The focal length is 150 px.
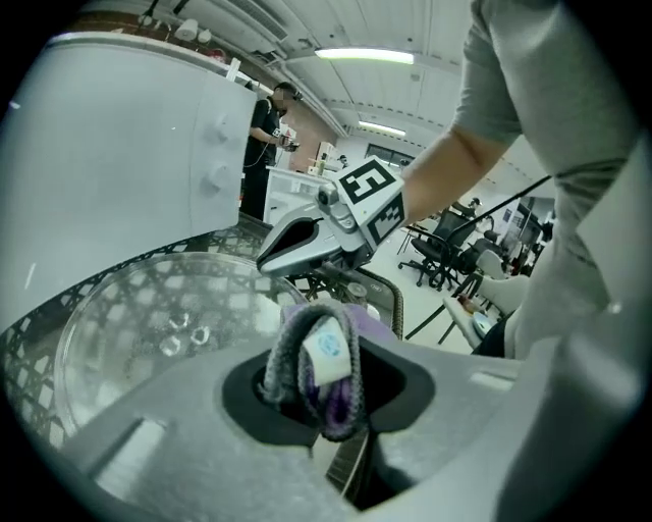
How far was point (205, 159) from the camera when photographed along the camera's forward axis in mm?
164

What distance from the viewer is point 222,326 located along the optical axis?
129 millimetres

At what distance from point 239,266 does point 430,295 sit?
2088 mm

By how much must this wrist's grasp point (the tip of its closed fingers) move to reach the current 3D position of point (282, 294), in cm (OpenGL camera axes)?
(-6.3, 0.6, -8.2)

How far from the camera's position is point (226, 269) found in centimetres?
19.3

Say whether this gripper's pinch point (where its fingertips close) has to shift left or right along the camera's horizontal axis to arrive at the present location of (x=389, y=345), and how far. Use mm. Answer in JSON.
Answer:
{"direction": "right", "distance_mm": 25}

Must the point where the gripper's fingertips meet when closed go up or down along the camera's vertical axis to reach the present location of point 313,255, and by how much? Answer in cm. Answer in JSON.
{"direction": "up", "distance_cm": 5.6}

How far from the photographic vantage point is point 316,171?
49.05 inches

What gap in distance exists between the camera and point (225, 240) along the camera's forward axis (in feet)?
0.878

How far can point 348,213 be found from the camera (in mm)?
172

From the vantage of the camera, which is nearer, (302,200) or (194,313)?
(194,313)

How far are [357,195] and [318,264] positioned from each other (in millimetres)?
94

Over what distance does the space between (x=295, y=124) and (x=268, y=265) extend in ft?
13.288

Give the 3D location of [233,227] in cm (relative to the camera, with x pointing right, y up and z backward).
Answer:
(-20.6, 6.7, -31.5)

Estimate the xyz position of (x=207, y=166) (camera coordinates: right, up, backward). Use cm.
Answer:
(-17.1, 13.2, -17.3)

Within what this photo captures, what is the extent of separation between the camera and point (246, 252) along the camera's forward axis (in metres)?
0.254

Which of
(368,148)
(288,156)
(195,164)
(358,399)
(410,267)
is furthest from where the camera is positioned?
(368,148)

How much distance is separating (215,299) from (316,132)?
486.1cm

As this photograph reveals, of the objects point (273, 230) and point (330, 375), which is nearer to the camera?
point (330, 375)

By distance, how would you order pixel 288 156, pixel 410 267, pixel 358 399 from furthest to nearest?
pixel 288 156, pixel 410 267, pixel 358 399

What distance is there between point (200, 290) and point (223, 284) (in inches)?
1.17

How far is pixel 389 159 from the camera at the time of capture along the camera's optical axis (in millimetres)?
4441

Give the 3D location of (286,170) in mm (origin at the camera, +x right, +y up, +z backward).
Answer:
(-303, 690, -1110)

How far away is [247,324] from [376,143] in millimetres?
5924

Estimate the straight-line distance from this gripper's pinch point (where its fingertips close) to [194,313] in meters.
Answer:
0.144

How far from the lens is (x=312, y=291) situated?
0.220 m
